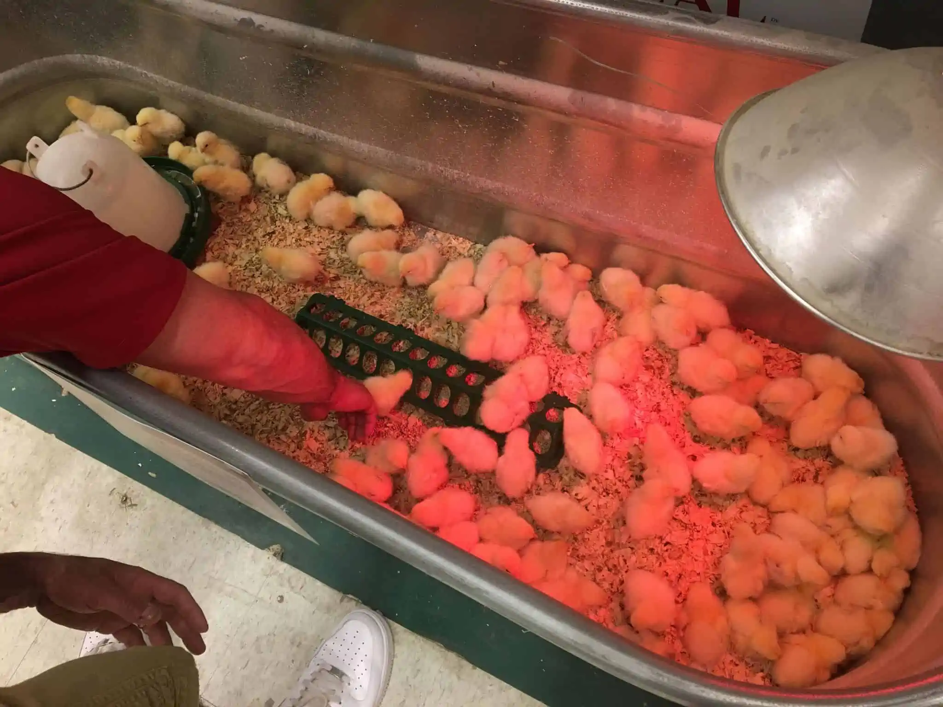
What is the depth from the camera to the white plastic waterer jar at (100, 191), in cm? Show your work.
Edge pixels: (31, 138), (180, 235)
Actual span across the line of sight ~ 38.7 cm
Span in the image = sqrt((180 - 31)**2 + (235 - 138)**2) = 178 px
Focal length ~ 680 px
Distance from the camera = focal length * actual span / span in the image = 680 * 38.7 / 178 = 147.8 cm
